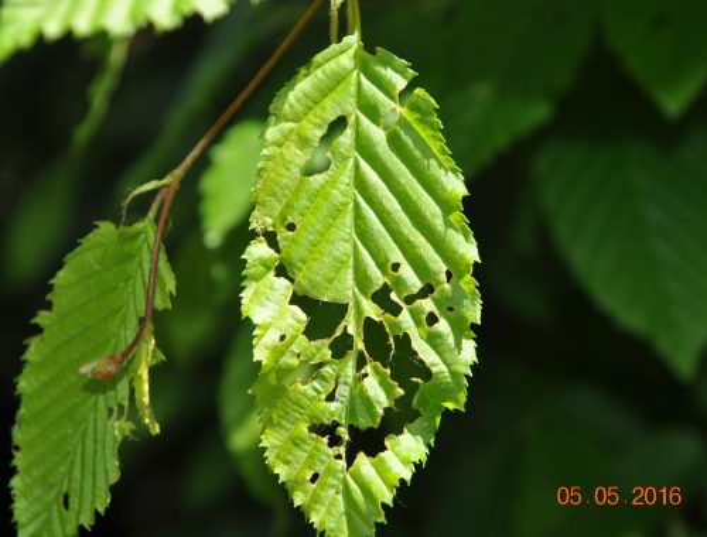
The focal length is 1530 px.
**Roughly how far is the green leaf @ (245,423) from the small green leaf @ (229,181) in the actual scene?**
43 mm

